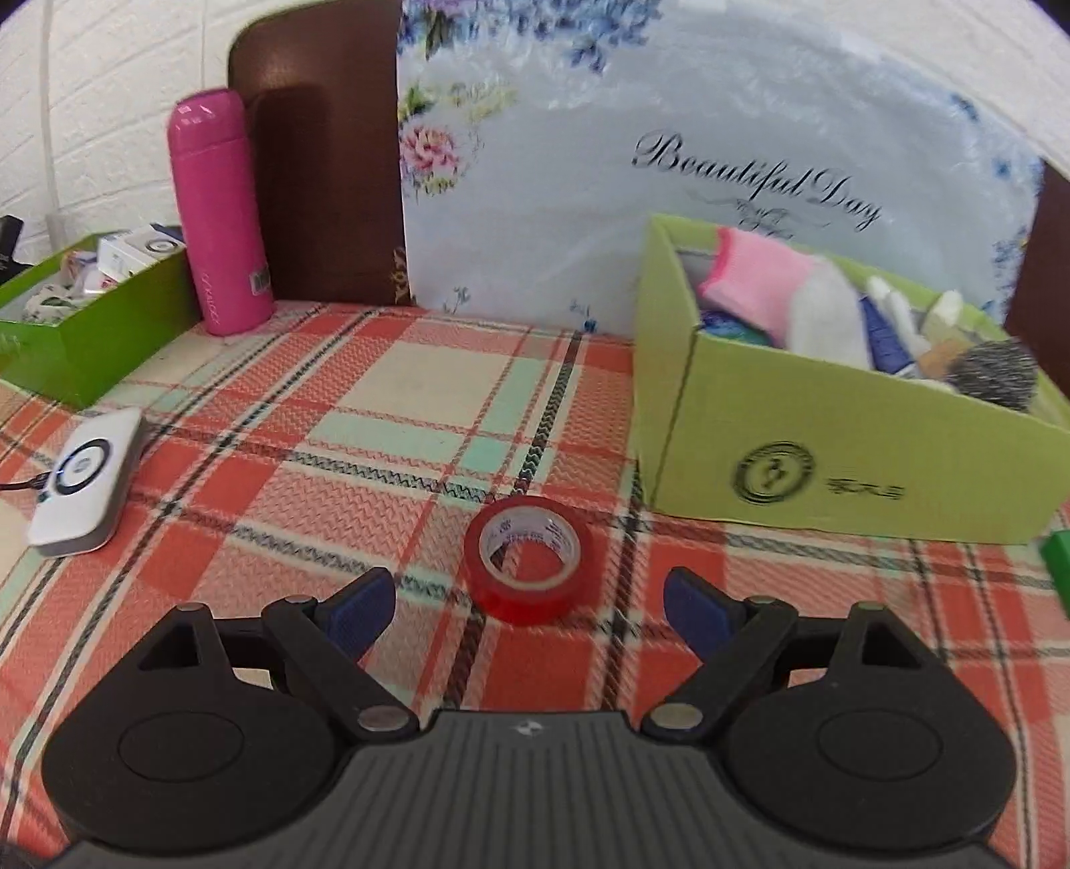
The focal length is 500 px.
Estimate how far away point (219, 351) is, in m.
0.301
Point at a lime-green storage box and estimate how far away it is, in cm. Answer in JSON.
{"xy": [760, 436], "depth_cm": 17.1}
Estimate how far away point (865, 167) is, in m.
0.227
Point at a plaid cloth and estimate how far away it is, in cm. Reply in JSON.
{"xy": [325, 444], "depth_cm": 23.1}
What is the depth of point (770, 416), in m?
0.165
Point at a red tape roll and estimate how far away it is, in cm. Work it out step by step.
Position in the image: (521, 517)
Opposite edges: (466, 568), (592, 550)
Size in the image = sqrt((592 - 466)**2 + (568 - 550)**2) = 127 px
Physical size ~ 4.5 cm
Depth = focal length * physical size / size in the image = 500 * 4.5 / 127 = 17.7 cm
